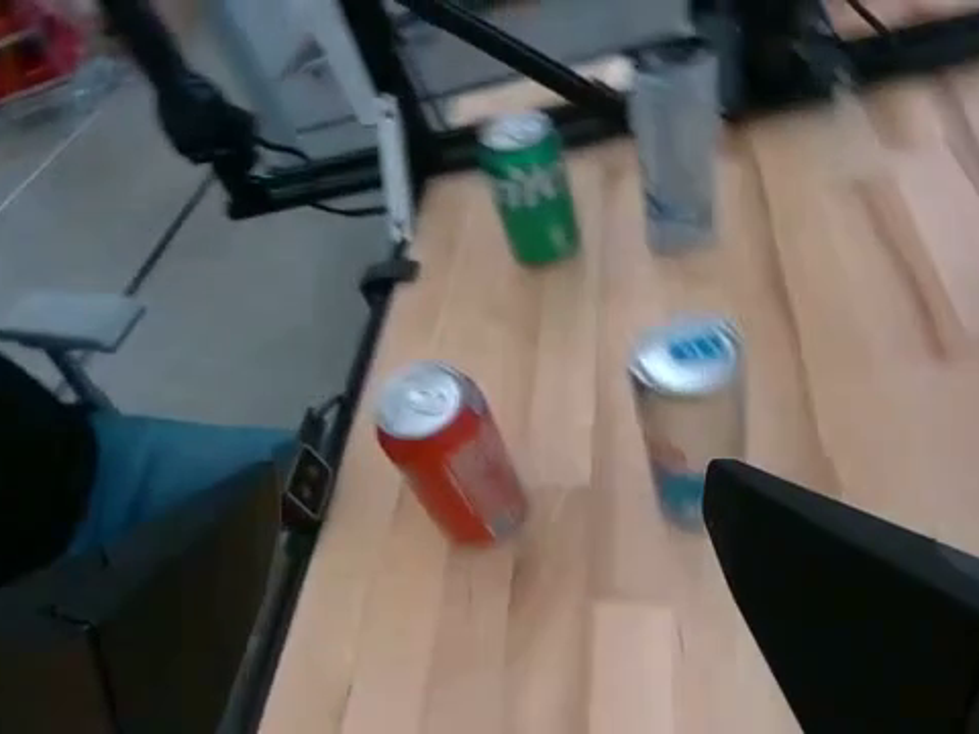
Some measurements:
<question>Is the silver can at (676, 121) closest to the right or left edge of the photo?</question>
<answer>Right.</answer>
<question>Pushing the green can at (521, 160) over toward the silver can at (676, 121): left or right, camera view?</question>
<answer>Right.</answer>
